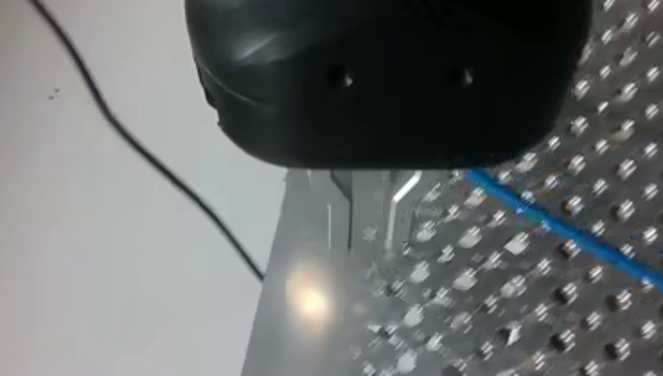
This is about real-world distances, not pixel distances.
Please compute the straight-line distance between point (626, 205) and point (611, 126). I'd say 39 mm.
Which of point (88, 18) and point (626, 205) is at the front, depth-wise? It looks like point (626, 205) is nearer.
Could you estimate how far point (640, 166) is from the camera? Depth: 242 mm.
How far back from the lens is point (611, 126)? 252 mm or so.
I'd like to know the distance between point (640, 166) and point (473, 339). It's about 106 mm.
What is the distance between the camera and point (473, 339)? Somewhere near 228 mm.
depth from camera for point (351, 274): I'd say 251 mm.
